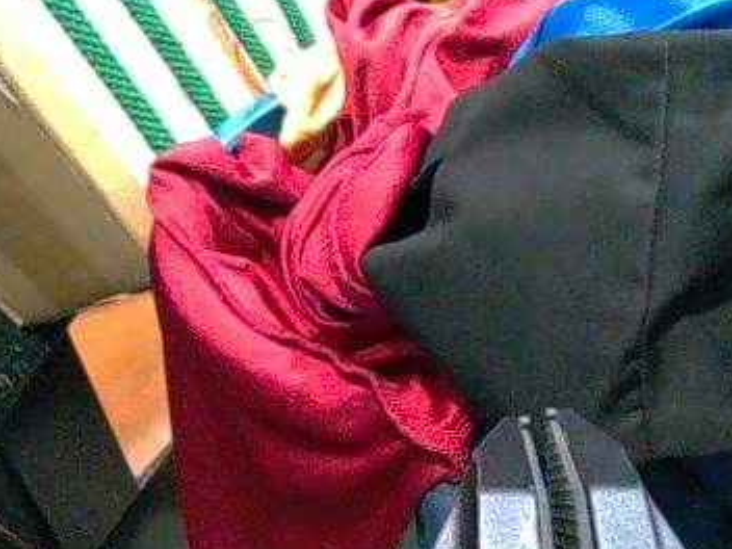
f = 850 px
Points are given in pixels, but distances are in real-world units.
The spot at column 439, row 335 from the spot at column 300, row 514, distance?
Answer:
Best guess: 10.1 cm.
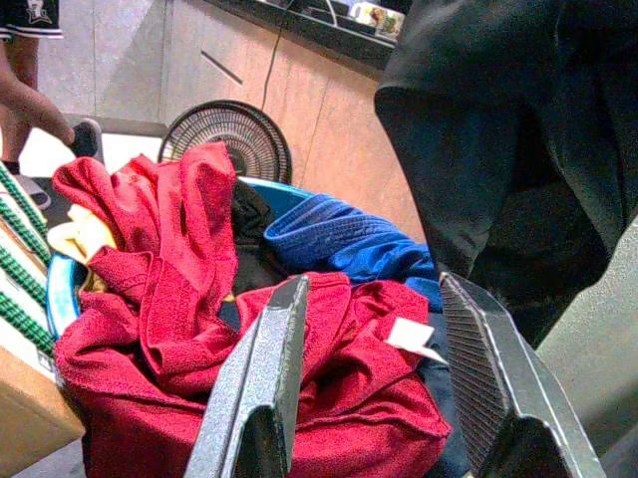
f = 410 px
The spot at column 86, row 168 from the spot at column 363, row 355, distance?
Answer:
Best guess: 24.5 cm.
